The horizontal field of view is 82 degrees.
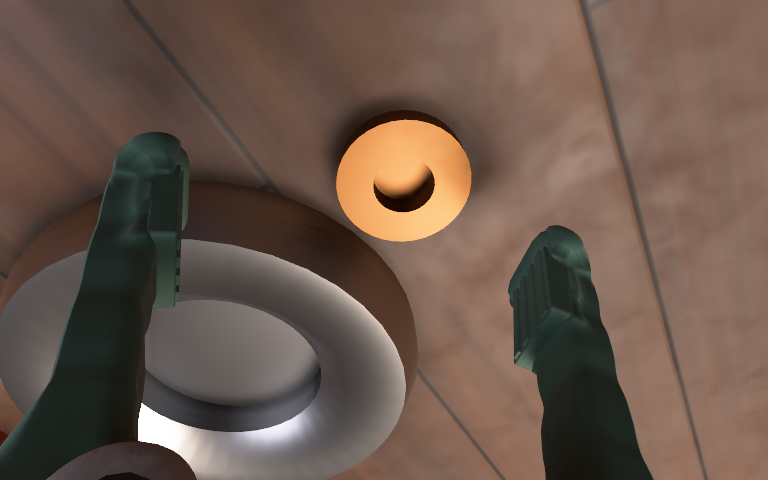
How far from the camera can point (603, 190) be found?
0.573 ft

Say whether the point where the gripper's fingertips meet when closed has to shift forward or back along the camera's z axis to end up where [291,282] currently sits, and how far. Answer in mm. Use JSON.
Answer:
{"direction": "forward", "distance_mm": 22}

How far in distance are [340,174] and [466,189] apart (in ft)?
0.15

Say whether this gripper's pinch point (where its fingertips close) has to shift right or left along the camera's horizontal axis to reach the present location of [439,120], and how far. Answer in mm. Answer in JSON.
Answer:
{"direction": "right", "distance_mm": 25}

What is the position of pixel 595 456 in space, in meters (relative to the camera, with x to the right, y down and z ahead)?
(0.036, 0.037, 0.077)

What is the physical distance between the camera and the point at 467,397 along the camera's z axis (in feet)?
0.80

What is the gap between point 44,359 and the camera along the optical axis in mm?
174

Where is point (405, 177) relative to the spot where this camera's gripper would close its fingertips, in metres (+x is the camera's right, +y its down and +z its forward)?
(0.013, -0.018, 0.032)

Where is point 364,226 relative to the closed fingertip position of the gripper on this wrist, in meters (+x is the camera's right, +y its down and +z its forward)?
(-0.002, 0.000, 0.032)

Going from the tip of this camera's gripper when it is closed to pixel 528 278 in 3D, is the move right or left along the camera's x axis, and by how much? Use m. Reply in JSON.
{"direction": "right", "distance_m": 0.048}

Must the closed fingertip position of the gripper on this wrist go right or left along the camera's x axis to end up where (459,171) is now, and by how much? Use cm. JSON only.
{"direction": "right", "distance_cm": 3.2}

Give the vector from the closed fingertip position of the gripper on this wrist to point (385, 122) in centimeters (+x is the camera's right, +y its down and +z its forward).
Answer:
(0.6, -3.3, 1.0)

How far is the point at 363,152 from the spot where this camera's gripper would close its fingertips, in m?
0.03

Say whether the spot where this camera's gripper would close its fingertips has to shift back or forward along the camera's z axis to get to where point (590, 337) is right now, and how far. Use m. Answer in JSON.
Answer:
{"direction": "back", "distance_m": 0.033}

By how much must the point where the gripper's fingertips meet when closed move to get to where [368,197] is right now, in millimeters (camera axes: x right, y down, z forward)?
(0, -10, 25)

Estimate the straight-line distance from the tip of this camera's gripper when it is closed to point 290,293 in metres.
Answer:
0.04

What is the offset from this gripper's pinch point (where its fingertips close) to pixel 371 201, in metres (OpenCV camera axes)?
(0.001, -0.009, 0.026)

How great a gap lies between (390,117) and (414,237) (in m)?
0.05

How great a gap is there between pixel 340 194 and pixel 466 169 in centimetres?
4.5

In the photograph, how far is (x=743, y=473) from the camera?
1.006 ft
